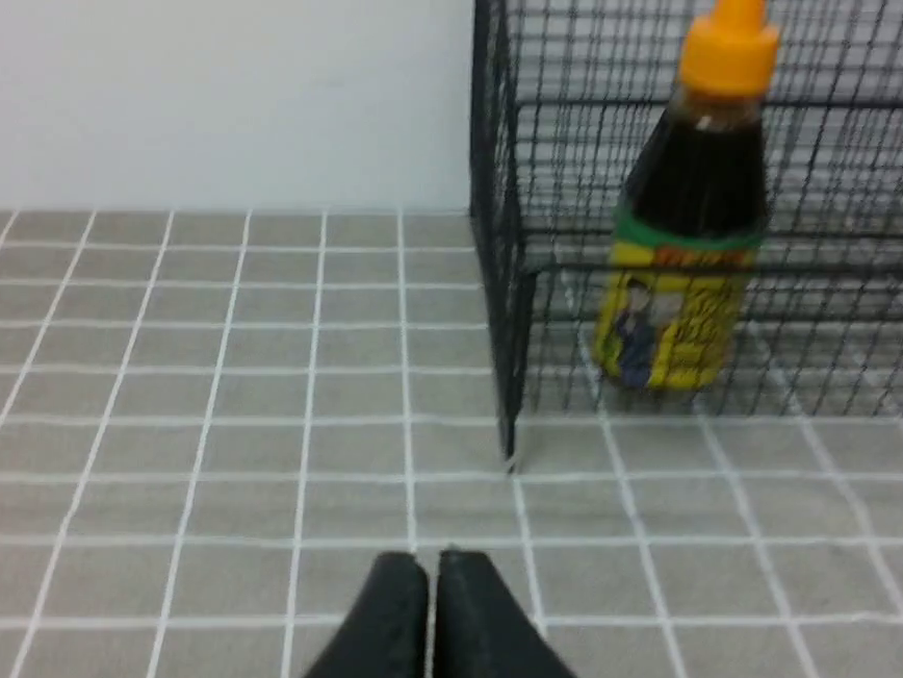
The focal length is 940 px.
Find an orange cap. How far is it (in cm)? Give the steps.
Pixel: (727, 64)
Endpoints: (685, 38), (776, 53)
Apparent size = √((776 - 685)² + (53 - 38)²) = 92 px
Physical size ≈ 3.0 cm
Depth = focal length × physical size / apparent size = 940 × 3.0 / 92 = 30.7 cm
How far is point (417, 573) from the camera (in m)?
0.107
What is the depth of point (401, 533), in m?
0.392
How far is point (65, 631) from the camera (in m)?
0.349
